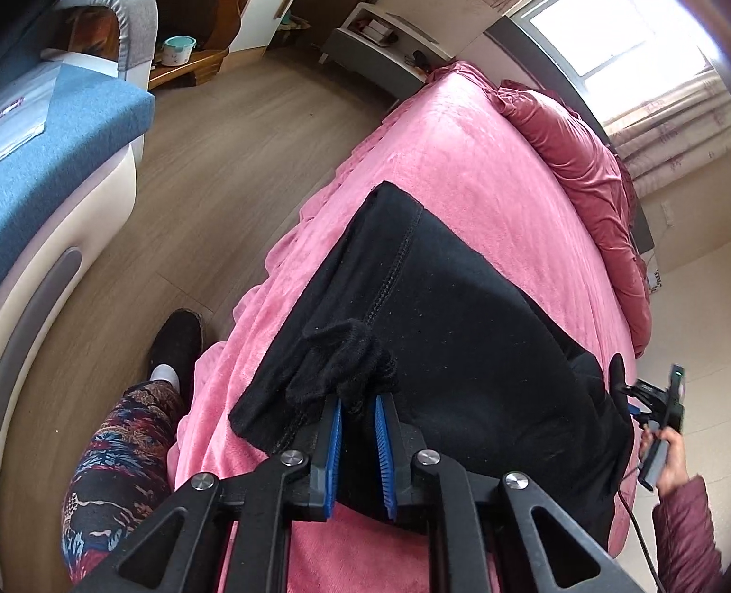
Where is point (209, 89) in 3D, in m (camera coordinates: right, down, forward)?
(-0.535, -0.750, 0.733)

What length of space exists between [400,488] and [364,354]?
6.1 cm

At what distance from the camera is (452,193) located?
290 mm

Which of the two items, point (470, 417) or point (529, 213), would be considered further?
point (529, 213)

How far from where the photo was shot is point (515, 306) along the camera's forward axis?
183mm

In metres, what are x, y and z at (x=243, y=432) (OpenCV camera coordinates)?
(-0.054, 0.060, 0.112)

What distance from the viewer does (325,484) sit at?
0.063 m

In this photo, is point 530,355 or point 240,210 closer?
point 530,355

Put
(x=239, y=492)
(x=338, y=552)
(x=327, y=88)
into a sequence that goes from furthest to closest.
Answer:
(x=327, y=88), (x=338, y=552), (x=239, y=492)

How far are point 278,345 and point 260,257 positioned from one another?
555 mm

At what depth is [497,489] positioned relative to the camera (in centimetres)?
6.1

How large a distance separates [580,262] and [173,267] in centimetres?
91.5

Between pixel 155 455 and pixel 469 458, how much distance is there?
259 mm

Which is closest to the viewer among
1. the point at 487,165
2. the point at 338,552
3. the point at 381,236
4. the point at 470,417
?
the point at 338,552

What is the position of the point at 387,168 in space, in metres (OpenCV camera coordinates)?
(0.023, -0.130, 0.276)

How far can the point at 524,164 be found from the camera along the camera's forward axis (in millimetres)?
556

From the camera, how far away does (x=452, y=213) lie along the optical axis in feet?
0.893

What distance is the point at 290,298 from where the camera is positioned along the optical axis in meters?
0.187

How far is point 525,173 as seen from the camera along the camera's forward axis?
52.4cm

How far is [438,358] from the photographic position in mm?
160

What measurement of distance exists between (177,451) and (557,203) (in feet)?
2.968

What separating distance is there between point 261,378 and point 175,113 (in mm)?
963
